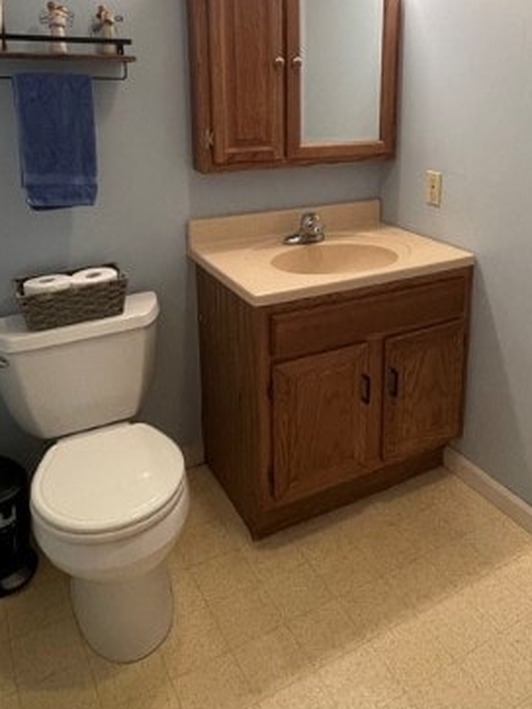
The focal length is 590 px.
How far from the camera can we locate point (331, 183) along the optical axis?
86.7 inches

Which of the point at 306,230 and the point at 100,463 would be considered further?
the point at 306,230

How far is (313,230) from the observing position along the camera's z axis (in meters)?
2.09

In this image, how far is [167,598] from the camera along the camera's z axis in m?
1.80

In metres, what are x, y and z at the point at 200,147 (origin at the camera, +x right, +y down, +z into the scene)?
(-0.21, -0.69, 1.87)

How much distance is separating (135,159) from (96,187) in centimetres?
19

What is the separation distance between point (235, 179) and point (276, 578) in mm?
1271

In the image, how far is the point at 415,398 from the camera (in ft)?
6.72

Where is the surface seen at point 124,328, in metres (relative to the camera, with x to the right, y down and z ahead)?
(-0.41, -0.10, 1.83)

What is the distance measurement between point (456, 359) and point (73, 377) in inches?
48.7

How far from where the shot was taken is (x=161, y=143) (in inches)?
74.6

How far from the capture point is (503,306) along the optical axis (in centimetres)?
189

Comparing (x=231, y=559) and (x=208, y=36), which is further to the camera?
(x=231, y=559)

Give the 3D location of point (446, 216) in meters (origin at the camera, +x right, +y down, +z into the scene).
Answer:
(0.65, -0.50, 2.01)

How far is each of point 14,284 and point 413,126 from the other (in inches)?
57.0

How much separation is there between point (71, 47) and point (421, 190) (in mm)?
1275

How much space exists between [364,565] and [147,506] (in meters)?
0.78

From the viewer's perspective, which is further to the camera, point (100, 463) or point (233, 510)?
point (233, 510)

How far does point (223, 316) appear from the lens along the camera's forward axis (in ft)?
6.33

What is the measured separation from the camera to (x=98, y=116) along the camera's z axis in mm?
1782

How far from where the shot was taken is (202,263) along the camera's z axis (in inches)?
77.7
